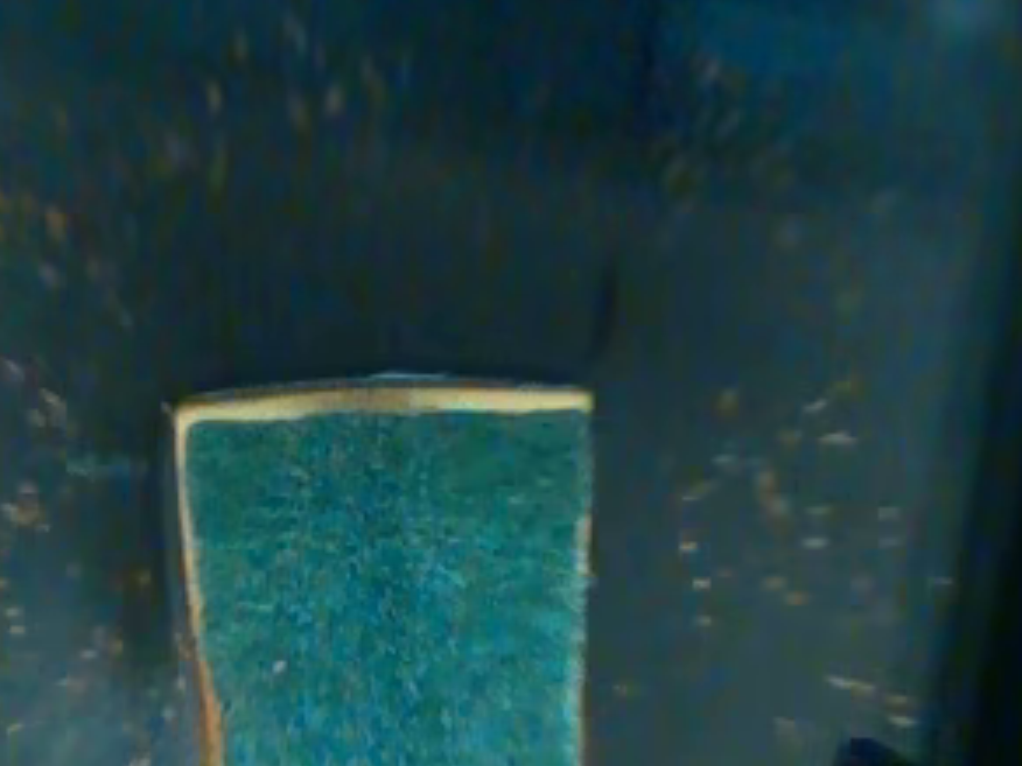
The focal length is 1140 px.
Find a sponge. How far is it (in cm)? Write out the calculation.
Pixel: (386, 641)
Edges: (199, 708), (584, 697)
Span in the image = sqrt((584 - 199)^2 + (708 - 697)^2) = 385 px
Actual span ≈ 4.8 cm
Distance from the camera = focal length * actual span / span in the image = 1140 * 4.8 / 385 = 14.2 cm
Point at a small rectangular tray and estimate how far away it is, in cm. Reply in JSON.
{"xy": [859, 222], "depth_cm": 17.4}
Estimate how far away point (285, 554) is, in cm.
14.0
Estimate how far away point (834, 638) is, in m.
0.173
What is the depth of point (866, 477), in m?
0.174
